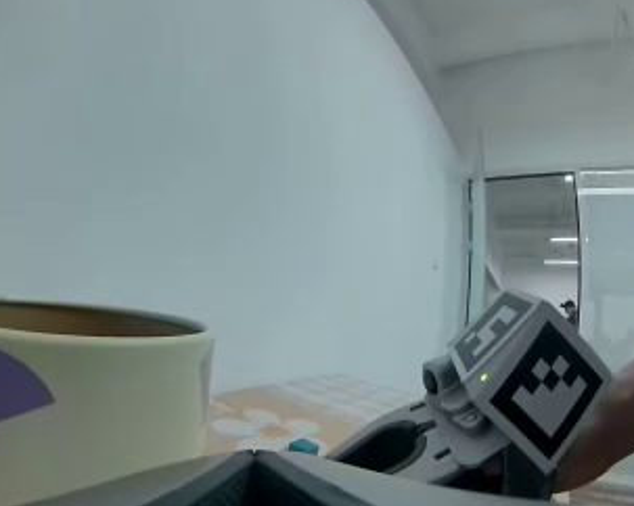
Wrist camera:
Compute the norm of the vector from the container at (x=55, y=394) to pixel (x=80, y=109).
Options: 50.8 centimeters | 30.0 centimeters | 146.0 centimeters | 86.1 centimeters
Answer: 50.8 centimeters
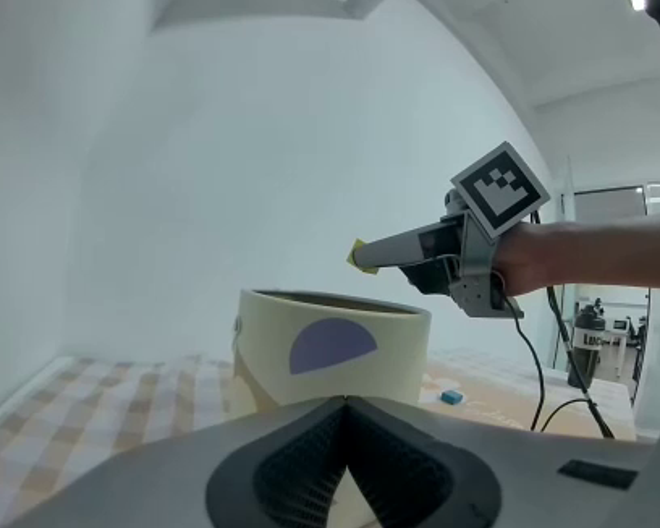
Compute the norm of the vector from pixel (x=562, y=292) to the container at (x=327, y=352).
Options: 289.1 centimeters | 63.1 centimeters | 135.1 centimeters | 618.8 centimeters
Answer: 289.1 centimeters
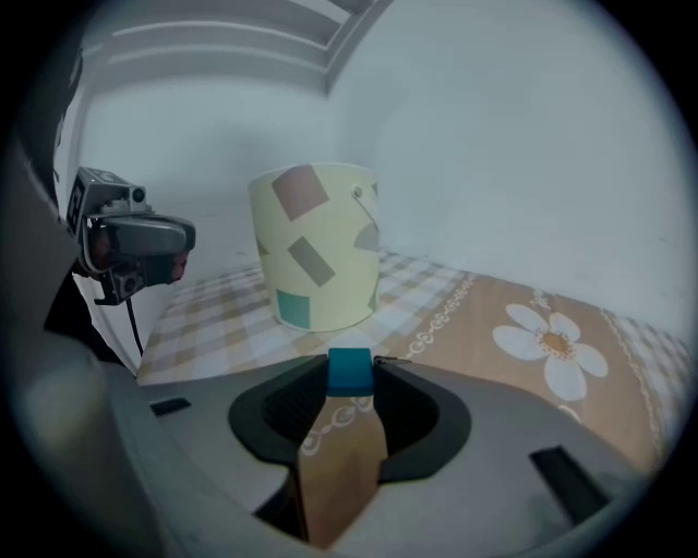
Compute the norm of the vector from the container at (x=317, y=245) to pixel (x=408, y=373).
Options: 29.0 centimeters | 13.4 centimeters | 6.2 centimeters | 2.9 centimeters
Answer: 13.4 centimeters
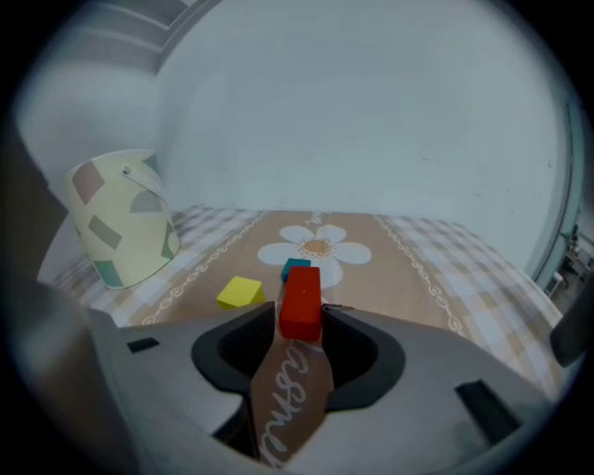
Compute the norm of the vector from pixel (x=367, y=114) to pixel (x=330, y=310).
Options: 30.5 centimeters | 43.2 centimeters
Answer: 43.2 centimeters
